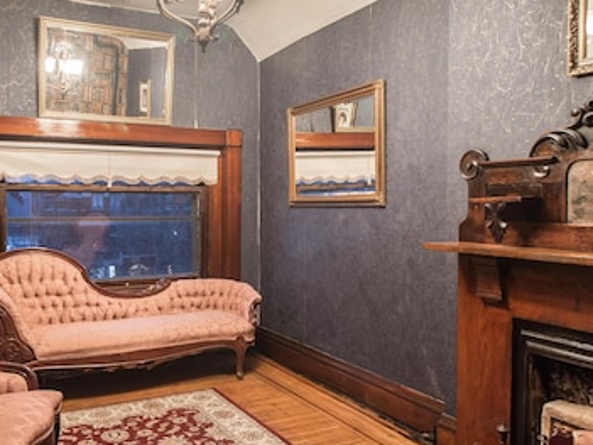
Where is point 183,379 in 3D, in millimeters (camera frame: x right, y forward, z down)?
(-850, 4437, 1176)

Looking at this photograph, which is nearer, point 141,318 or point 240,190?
point 141,318

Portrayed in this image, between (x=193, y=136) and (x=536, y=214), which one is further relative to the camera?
(x=193, y=136)

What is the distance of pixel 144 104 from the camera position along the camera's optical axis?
16.1 ft

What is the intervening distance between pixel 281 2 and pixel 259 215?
1762mm

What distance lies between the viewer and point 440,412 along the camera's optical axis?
11.1 ft

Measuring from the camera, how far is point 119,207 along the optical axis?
4993 millimetres

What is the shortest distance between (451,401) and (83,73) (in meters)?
3.53

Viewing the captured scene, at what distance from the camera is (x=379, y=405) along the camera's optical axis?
12.6 ft

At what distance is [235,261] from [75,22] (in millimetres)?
2270

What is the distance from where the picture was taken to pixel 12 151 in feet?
14.5

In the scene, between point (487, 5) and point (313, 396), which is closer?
point (487, 5)

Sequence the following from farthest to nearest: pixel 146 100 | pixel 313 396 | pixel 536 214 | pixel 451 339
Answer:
pixel 146 100 > pixel 313 396 > pixel 451 339 > pixel 536 214

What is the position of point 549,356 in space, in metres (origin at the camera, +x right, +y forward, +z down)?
(1.05, 2.63, 0.56)

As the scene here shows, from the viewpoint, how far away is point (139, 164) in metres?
4.91

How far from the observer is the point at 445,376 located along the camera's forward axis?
3.39m

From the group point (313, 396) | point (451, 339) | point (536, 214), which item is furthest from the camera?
point (313, 396)

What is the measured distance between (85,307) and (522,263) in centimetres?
316

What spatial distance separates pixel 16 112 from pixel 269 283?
244 cm

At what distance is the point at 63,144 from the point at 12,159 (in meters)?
0.40

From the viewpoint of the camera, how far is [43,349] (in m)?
3.76

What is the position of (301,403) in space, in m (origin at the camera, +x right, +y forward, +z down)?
(0.03, 3.98, 1.20)

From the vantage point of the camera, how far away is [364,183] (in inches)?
163
